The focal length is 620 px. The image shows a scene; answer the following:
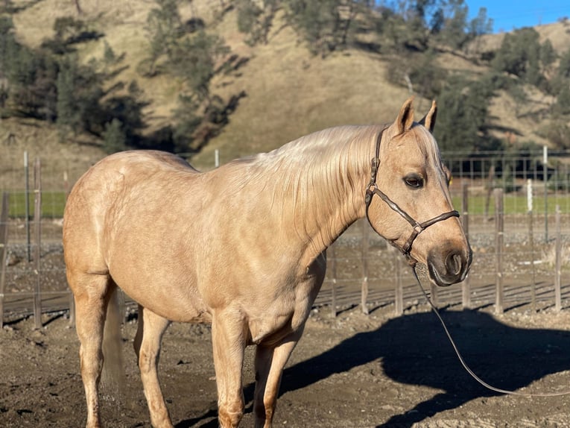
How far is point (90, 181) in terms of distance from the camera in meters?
4.63

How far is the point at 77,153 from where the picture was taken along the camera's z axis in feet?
117

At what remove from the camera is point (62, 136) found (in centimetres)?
3735

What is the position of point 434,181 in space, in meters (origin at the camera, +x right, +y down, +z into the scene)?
(0.70, -0.15, 2.88)

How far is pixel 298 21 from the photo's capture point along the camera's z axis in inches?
2168

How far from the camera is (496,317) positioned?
8.26 meters

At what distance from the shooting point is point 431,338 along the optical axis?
23.6ft

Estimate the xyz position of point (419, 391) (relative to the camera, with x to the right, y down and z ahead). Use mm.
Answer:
(1155, 1522, 5288)

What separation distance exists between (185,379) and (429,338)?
305 centimetres

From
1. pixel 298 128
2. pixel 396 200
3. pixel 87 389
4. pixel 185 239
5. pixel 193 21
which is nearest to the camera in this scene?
pixel 396 200

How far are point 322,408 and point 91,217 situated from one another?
231cm

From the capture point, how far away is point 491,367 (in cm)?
601

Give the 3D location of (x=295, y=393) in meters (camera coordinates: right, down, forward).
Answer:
(0.09, 1.52, 5.24)

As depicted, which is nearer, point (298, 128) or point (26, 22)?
point (298, 128)

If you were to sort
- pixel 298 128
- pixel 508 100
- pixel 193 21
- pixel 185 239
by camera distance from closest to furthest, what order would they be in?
pixel 185 239
pixel 298 128
pixel 508 100
pixel 193 21

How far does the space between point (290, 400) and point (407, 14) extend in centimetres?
6199

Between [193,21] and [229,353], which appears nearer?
[229,353]

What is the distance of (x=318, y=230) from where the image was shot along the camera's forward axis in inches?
128

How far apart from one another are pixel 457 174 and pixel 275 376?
21.8 metres

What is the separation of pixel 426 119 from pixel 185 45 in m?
51.7

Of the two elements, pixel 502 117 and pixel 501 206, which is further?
pixel 502 117

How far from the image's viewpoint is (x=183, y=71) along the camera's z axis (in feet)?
158

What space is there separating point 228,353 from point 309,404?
1.88 metres
